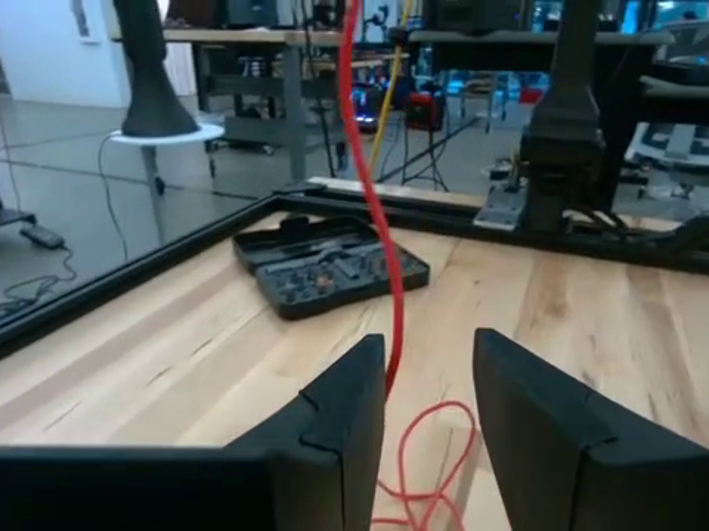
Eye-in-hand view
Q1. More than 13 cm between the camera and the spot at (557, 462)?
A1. No.

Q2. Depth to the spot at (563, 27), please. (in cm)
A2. Its depth is about 48.3 cm.

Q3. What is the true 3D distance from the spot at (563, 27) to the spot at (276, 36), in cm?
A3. My estimate is 233.9 cm.

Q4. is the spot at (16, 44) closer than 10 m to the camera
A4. Yes.

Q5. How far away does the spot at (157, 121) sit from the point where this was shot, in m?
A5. Maybe 1.753 m.

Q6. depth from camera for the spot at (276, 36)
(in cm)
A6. It's about 253.0 cm away.

